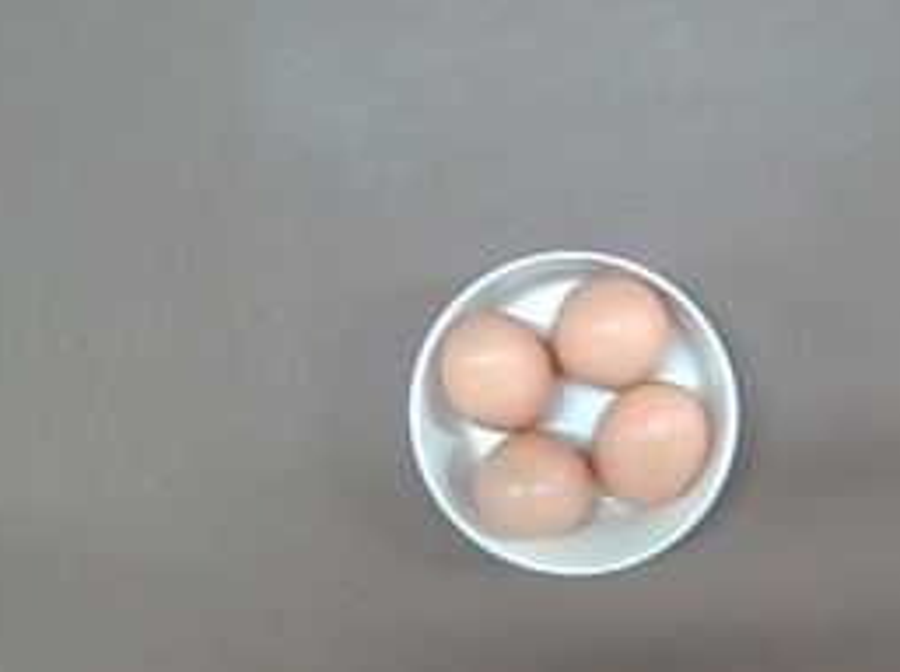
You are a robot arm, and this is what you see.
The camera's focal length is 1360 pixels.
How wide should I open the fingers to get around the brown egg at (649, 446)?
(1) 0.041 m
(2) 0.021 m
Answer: (1)
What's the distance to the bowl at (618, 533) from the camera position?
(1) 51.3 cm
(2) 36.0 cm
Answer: (1)
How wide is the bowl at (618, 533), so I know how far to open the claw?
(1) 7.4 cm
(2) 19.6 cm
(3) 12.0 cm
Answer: (3)
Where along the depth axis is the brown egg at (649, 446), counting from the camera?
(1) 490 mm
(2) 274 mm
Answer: (1)
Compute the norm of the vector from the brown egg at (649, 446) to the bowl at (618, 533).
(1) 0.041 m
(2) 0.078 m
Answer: (1)
